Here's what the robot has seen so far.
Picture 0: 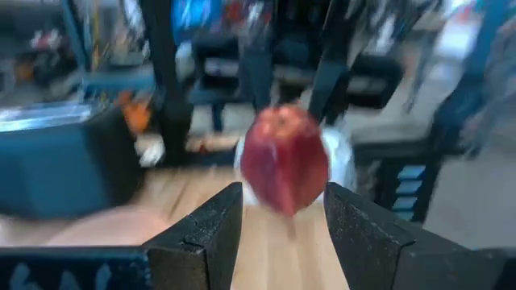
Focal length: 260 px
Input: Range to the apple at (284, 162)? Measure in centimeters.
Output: 15.1 cm
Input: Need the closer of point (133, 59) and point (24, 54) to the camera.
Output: point (133, 59)
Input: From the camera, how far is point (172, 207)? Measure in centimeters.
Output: 47.4 cm
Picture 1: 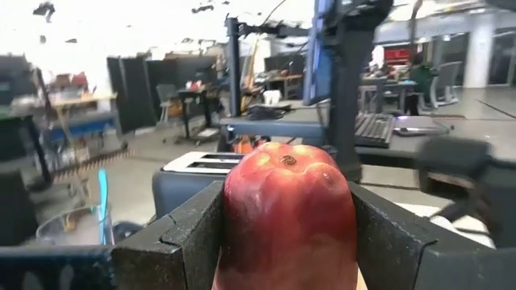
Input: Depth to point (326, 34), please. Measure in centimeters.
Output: 41.1 cm
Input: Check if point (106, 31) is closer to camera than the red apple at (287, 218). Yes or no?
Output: no
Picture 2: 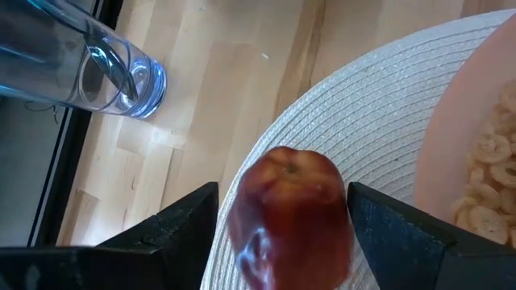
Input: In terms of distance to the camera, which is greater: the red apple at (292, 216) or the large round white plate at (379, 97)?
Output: the large round white plate
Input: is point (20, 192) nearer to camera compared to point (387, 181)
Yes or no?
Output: no
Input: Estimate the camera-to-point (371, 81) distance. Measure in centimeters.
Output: 16.5 cm
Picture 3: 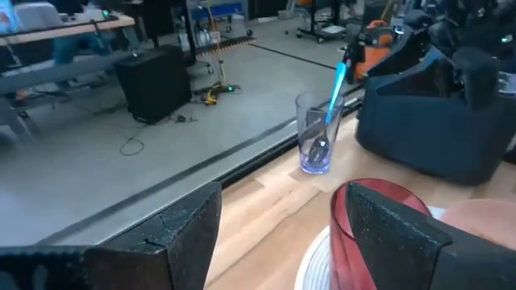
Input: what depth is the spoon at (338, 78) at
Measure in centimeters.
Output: 46.1 cm
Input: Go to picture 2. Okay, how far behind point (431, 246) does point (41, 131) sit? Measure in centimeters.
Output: 23.5 cm
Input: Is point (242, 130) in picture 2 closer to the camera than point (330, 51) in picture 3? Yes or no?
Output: yes
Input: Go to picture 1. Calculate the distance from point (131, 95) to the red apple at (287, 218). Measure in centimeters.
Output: 524.2 cm
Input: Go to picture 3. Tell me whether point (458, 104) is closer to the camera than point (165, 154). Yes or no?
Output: yes
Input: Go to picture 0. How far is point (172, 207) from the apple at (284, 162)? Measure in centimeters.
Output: 38.1 cm
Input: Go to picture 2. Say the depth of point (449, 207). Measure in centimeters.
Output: 11.5 cm
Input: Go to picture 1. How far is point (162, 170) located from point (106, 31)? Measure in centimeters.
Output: 481.6 cm
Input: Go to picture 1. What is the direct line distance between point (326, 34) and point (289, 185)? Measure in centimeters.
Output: 39.4 cm
